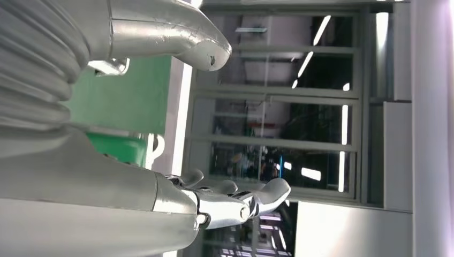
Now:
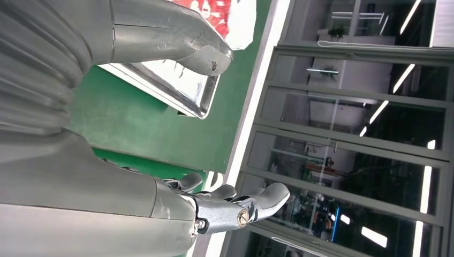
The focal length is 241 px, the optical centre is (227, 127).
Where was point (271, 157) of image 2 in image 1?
[214, 120]
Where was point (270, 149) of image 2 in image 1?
[212, 113]
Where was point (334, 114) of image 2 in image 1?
[266, 71]
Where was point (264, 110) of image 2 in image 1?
[201, 75]
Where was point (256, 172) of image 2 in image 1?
[201, 136]
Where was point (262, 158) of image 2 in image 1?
[205, 122]
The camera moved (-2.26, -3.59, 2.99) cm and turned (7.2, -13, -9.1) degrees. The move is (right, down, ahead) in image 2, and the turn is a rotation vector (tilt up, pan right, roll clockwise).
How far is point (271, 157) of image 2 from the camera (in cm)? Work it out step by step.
Same point in image 1: (214, 120)
Lens distortion: small
With the camera's turn undone = (214, 120) rotated by (-7.2, 13, 9.1) degrees = (268, 153)
Disparity in y = 153 - 157 = -4 px, too small to triangulate
Estimated depth ≈ 228.6 cm
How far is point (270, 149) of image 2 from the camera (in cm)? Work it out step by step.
Same point in image 1: (212, 113)
Lens distortion: small
With the camera's turn undone = (212, 113) rotated by (-7.2, 13, 9.1) degrees = (267, 146)
Disparity in x = 267 - 270 = -3 px, too small to triangulate
Estimated depth ≈ 229.5 cm
